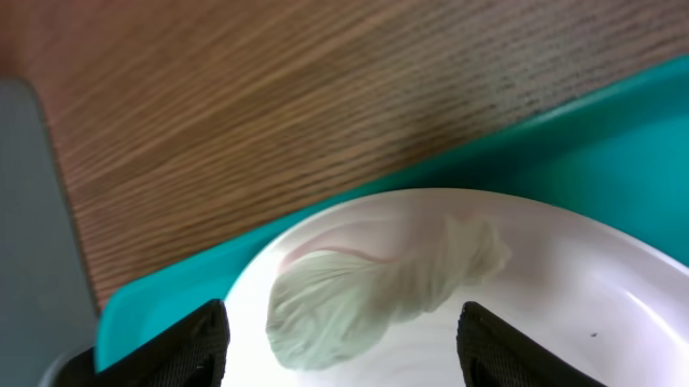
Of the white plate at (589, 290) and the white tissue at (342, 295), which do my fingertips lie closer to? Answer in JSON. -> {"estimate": "white tissue"}
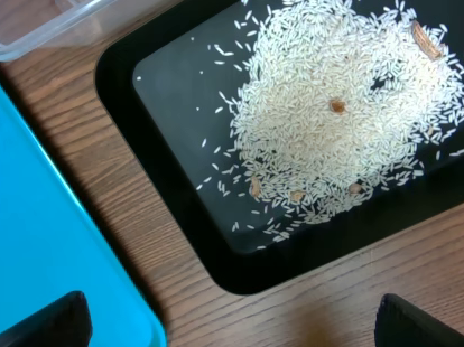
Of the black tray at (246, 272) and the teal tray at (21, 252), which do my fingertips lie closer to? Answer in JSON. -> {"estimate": "black tray"}
